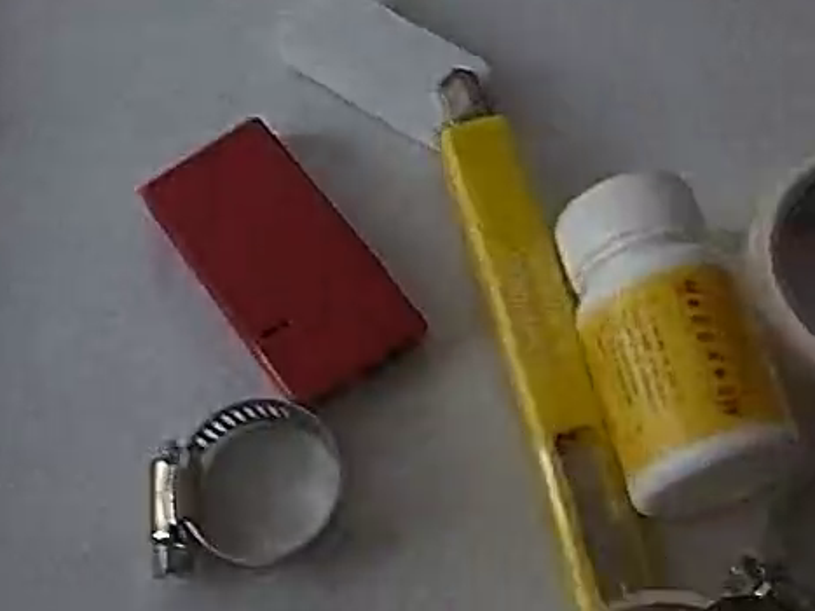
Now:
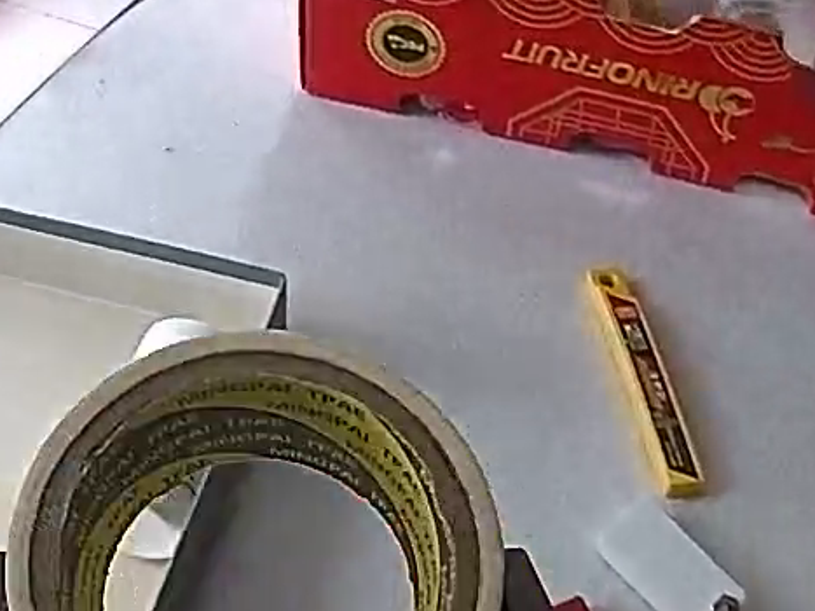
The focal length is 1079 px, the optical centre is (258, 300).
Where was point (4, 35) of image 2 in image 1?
out of view
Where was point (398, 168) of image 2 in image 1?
out of view
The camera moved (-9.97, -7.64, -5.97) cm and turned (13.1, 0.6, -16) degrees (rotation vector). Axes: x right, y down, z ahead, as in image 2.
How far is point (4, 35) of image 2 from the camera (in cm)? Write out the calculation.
Match in image 1: out of view, so can't triangulate
Depth: about 144.7 cm
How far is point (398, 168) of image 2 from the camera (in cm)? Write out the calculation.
Match in image 1: out of view, so can't triangulate
Depth: about 46.0 cm
